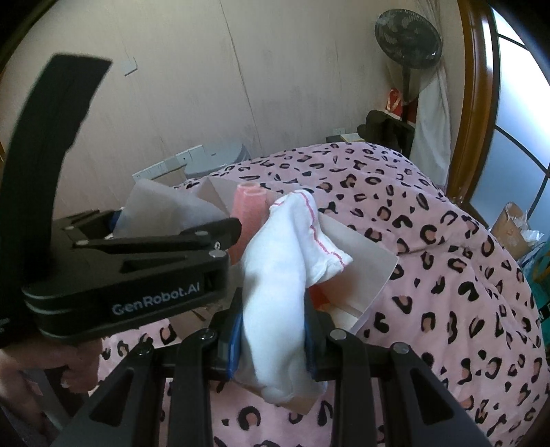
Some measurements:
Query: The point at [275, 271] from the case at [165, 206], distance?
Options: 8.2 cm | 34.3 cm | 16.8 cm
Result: 8.2 cm
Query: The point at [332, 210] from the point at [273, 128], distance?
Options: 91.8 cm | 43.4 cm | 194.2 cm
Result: 91.8 cm
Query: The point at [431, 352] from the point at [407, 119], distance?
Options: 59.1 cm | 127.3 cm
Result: 127.3 cm
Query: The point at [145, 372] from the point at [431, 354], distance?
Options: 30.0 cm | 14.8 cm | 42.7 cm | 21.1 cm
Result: 30.0 cm
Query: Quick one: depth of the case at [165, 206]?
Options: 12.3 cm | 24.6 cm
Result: 12.3 cm
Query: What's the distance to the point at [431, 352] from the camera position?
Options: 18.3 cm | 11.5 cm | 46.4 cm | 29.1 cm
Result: 18.3 cm
